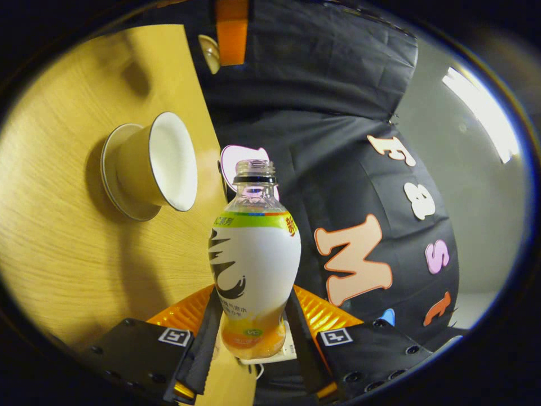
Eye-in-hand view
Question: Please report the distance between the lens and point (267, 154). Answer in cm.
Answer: The depth is 81.2 centimetres.

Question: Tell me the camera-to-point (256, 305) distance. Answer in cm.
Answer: 8.5 centimetres, roughly.

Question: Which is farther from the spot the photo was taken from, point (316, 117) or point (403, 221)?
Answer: The more distant is point (316, 117).

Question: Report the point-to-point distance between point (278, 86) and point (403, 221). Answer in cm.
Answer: roughly 98.3 centimetres

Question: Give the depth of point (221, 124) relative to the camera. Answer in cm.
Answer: About 83.1 centimetres.

